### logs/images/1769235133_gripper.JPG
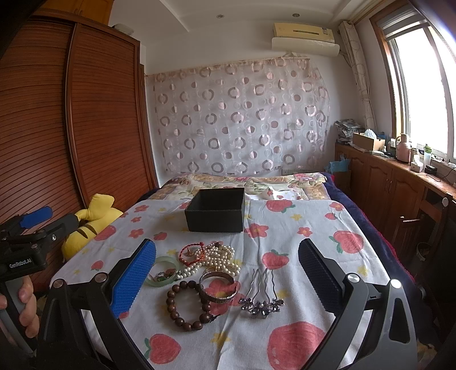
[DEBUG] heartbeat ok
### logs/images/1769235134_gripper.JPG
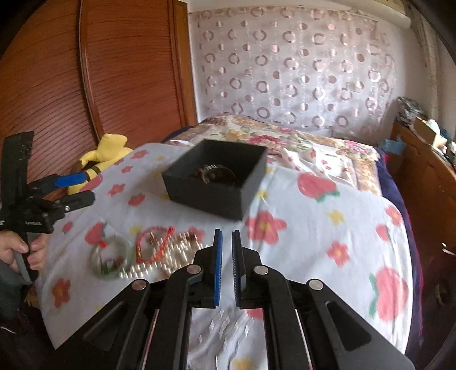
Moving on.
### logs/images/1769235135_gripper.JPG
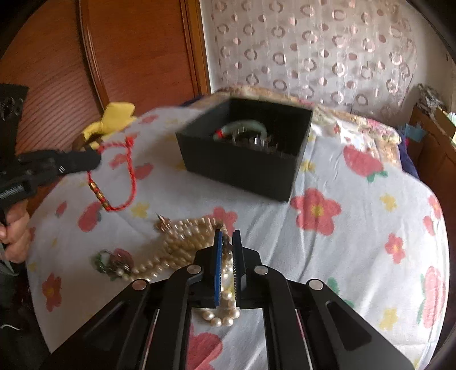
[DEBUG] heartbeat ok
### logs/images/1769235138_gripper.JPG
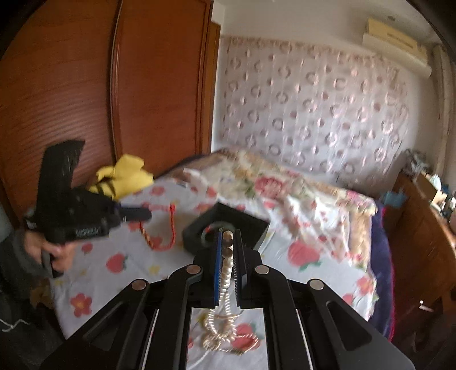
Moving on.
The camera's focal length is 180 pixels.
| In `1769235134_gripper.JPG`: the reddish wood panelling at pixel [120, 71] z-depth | 0.66m |
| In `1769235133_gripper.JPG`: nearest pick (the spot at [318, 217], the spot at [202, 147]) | the spot at [318, 217] |
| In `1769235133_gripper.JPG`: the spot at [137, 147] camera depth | 1.24m |
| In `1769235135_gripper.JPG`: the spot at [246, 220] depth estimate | 0.16m |
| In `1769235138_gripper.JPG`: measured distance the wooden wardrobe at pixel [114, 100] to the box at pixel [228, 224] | 0.84m |
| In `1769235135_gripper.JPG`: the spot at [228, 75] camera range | 1.81m |
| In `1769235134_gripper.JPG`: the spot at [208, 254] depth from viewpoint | 0.09m |
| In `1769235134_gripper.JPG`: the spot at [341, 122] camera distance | 1.52m |
